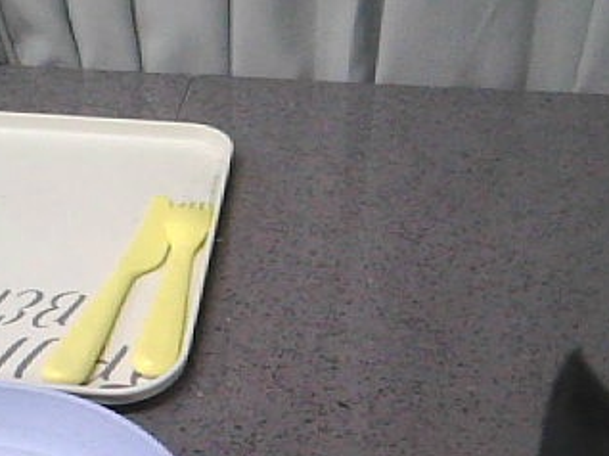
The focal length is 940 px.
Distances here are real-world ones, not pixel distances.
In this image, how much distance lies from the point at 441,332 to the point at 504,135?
229mm

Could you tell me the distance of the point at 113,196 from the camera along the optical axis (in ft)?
1.85

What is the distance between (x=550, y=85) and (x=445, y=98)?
0.08m

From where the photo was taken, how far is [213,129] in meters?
0.62

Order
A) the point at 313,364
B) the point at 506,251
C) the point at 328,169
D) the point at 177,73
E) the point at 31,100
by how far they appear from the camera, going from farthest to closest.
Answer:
the point at 177,73 → the point at 31,100 → the point at 328,169 → the point at 506,251 → the point at 313,364

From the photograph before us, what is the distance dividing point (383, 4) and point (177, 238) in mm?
279

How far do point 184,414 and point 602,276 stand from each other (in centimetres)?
24.6

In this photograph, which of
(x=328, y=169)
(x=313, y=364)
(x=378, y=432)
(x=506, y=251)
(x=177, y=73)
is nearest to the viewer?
(x=378, y=432)

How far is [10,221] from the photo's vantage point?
21.12 inches

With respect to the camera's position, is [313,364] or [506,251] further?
[506,251]

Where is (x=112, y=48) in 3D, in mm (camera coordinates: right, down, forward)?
(-149, -139, 722)

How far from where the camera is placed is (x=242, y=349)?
1.508 ft

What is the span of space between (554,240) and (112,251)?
0.25 m

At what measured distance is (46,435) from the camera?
38.2cm

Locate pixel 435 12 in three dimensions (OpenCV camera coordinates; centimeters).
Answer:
(9.5, -15.7, 69.6)

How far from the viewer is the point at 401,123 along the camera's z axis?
67.2cm

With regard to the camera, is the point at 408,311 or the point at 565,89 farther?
the point at 565,89

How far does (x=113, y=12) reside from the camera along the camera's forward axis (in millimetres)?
704

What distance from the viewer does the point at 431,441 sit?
41.7 centimetres

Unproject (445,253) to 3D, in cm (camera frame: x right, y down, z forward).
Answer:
(7.9, 1.4, 53.9)

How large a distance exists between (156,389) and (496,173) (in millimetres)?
296

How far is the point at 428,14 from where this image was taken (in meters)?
0.70

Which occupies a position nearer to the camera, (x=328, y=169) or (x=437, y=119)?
(x=328, y=169)
